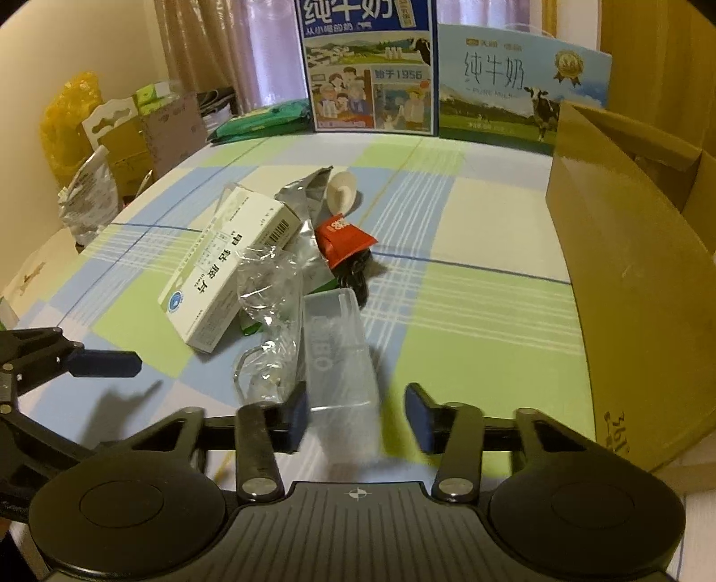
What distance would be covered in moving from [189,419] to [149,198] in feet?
1.721

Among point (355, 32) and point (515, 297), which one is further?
point (355, 32)

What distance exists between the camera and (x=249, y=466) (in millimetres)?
61

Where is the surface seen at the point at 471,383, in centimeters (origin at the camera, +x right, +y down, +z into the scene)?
(7.3, 4.7, 20.1)

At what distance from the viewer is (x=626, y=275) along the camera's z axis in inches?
5.81

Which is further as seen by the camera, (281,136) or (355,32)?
(281,136)

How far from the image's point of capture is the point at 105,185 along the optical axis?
88.5cm

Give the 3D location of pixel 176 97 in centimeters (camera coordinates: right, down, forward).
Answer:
(-73.7, -86.9, 102.7)

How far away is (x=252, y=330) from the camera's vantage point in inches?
9.63

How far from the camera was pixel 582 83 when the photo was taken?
1.068 ft

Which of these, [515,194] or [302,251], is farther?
[515,194]

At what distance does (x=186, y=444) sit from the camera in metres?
0.068

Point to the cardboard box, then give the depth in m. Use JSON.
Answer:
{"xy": [636, 278], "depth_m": 0.135}

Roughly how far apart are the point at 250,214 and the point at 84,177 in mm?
1097

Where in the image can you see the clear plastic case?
(336, 349)

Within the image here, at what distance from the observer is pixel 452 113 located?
0.453m

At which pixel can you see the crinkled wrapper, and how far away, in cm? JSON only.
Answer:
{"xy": [269, 287], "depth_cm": 19.4}

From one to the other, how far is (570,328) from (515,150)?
368 mm

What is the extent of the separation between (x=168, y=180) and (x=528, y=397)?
61.0 cm

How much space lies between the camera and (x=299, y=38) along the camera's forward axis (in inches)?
16.42
